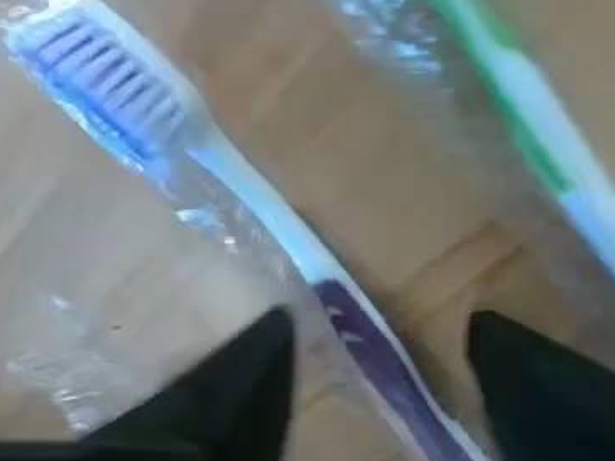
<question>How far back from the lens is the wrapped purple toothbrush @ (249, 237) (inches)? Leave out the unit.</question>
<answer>3.0</answer>
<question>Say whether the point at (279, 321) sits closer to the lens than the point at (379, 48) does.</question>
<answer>no</answer>
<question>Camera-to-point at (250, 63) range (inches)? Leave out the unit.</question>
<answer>2.6</answer>
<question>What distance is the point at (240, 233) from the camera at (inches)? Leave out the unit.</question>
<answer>3.0</answer>
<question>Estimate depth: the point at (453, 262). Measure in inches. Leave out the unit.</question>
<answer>2.8</answer>
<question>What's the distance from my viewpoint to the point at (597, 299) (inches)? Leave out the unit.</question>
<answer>2.7</answer>
